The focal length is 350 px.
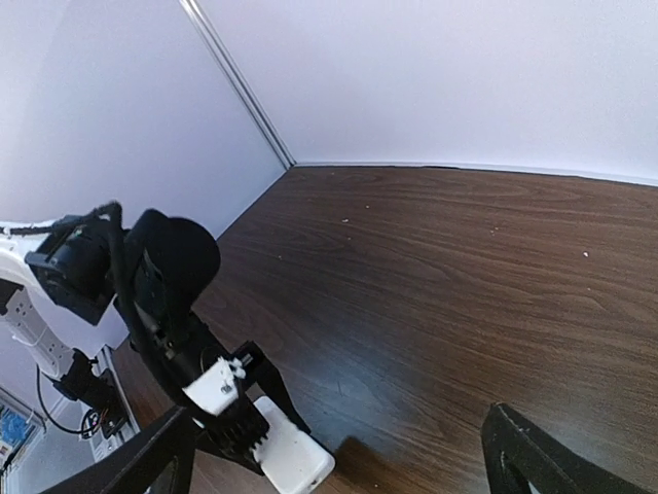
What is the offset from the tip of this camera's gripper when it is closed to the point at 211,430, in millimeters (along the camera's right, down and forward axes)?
(-74, 55, 86)

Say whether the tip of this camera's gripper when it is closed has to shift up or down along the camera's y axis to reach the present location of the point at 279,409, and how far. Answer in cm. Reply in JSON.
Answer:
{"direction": "down", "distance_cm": 9.7}

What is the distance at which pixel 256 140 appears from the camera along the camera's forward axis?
96.0 cm

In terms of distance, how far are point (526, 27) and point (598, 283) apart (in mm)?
357

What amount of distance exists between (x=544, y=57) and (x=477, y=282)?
0.340 meters

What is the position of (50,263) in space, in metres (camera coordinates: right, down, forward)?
(-0.222, 0.015, 0.211)

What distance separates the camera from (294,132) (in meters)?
0.912

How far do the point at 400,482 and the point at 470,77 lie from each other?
1.862 feet

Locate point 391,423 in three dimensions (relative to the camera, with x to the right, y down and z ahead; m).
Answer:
(0.060, 0.186, 0.329)

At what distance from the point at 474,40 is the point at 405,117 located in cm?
22.4

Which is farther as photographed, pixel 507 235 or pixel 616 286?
pixel 507 235

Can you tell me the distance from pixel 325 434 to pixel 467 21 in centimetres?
59.3

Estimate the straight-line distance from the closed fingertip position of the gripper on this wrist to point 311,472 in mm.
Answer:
193

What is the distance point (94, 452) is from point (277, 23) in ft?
3.120

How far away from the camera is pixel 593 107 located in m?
0.384

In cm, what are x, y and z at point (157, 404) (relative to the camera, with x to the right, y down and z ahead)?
(-29.8, 27.1, 49.7)

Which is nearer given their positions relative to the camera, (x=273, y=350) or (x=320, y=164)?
(x=273, y=350)

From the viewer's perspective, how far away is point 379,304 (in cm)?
46.0

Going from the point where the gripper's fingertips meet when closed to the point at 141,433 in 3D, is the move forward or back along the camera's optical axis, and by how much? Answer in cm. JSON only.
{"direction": "back", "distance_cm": 2.0}

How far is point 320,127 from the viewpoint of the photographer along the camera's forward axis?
32.62 inches

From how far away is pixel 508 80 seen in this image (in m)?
0.454

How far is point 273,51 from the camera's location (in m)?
0.729

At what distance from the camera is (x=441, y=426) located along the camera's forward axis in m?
0.303

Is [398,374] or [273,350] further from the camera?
[273,350]

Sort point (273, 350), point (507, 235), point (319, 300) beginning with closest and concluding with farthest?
point (507, 235)
point (273, 350)
point (319, 300)

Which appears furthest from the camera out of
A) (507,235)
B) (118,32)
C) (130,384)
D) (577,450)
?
(118,32)

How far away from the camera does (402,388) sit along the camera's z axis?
35.5cm
